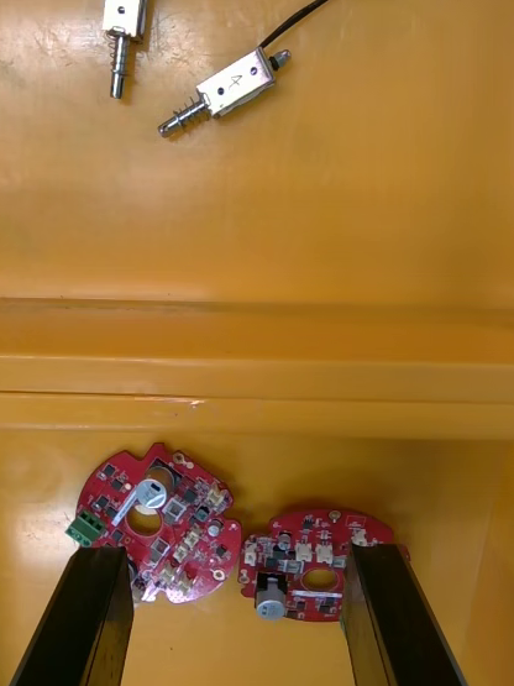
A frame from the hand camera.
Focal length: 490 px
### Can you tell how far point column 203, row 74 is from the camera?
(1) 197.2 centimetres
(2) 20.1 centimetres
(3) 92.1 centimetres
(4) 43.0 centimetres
2

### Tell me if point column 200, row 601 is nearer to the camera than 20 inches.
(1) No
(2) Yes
2

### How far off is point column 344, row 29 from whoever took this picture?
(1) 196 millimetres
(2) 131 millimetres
1

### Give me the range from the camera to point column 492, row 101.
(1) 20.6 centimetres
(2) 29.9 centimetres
1

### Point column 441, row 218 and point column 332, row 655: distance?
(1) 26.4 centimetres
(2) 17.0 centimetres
1

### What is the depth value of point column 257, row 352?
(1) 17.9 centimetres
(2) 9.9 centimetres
1

